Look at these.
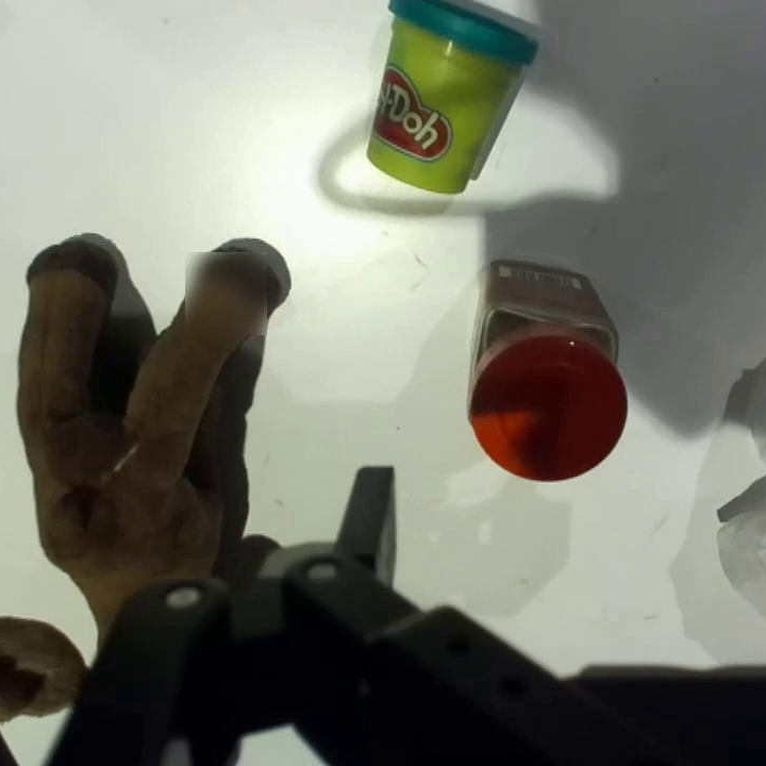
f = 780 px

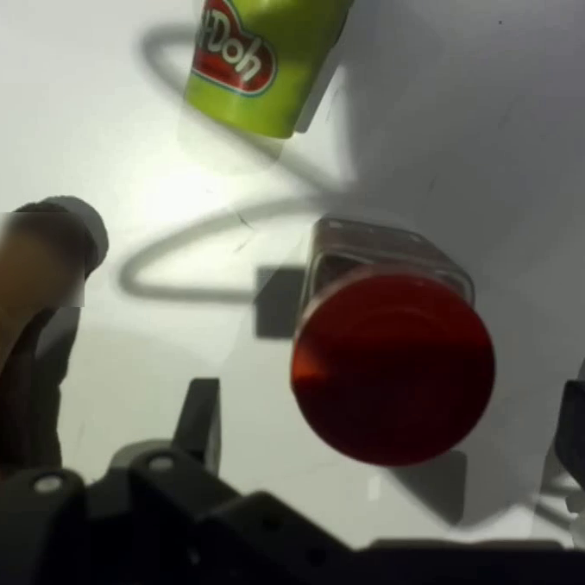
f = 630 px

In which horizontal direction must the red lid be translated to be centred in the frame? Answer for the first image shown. left
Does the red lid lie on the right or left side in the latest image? right
